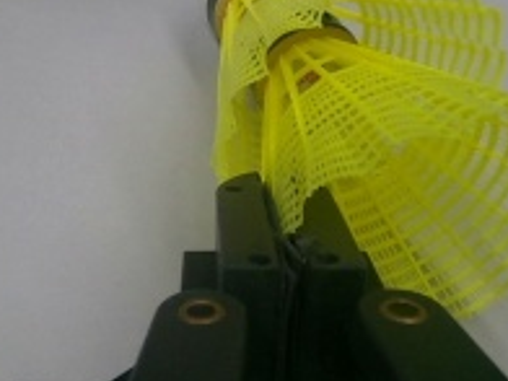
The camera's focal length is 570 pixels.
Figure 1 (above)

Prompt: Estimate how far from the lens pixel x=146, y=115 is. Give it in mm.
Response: Roughly 149 mm.

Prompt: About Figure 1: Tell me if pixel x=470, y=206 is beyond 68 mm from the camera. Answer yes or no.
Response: yes

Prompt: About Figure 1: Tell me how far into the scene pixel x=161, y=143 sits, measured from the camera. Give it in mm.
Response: Approximately 145 mm.

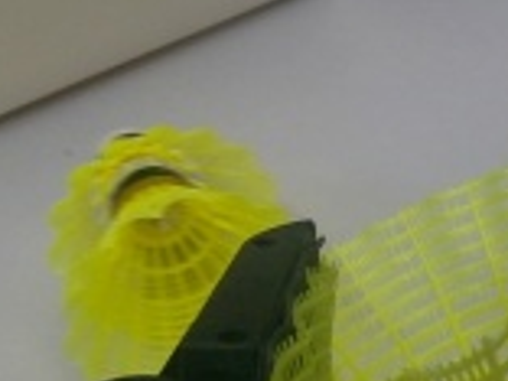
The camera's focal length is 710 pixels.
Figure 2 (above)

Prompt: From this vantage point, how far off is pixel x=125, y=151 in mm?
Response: The camera is 231 mm from pixel x=125, y=151.

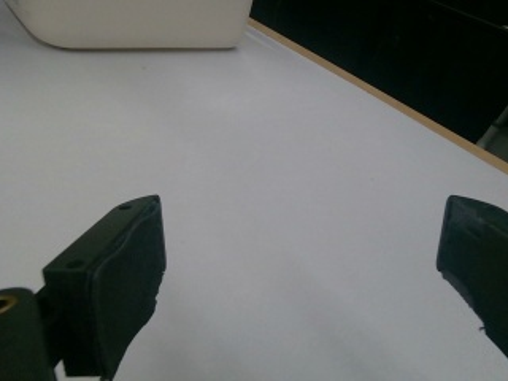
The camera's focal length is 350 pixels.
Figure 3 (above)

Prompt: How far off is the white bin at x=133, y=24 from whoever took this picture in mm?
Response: It's about 350 mm away.

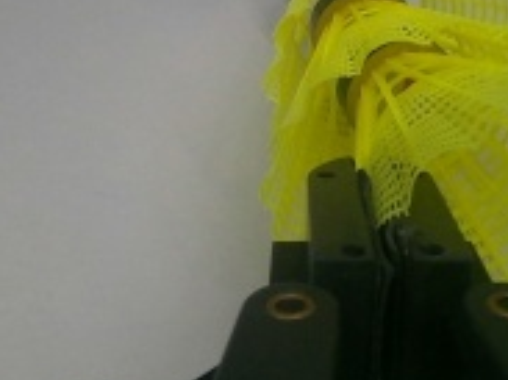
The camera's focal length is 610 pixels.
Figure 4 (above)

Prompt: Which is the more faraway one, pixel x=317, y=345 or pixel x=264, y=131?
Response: Pixel x=264, y=131, I'd say.

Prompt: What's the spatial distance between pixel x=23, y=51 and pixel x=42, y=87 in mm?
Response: Around 17 mm, point to point.

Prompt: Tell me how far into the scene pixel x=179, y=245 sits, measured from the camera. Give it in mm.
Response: Somewhere near 144 mm.

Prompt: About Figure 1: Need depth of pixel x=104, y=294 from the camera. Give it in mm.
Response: Somewhere near 122 mm.

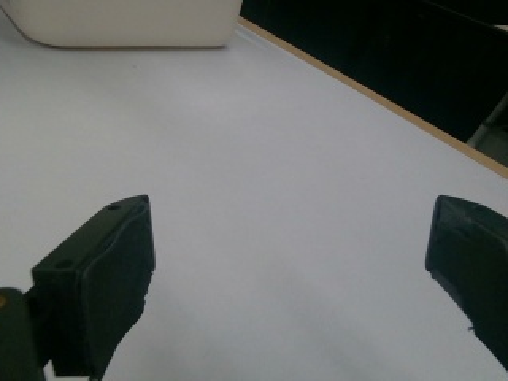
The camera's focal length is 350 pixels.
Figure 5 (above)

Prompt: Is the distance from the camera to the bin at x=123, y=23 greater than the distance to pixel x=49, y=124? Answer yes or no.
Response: yes

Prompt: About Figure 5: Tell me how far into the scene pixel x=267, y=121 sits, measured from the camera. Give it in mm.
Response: The depth is 328 mm.

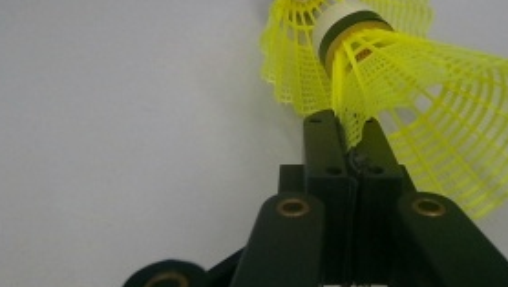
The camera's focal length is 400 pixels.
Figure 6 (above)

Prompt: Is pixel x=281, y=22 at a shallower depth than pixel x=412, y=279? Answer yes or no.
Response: no

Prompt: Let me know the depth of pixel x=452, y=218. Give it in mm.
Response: 65 mm.

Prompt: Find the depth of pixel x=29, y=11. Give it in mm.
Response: Depth: 193 mm.

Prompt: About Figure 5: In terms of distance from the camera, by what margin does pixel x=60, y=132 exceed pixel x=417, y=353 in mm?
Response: That's about 63 mm.

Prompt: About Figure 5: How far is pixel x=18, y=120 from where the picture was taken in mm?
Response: Around 236 mm.

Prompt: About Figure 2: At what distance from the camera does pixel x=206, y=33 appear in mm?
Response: Estimated at 350 mm.

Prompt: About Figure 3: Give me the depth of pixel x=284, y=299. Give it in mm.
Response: Somewhere near 179 mm.

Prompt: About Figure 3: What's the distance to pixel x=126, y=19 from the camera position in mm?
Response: Estimated at 343 mm.

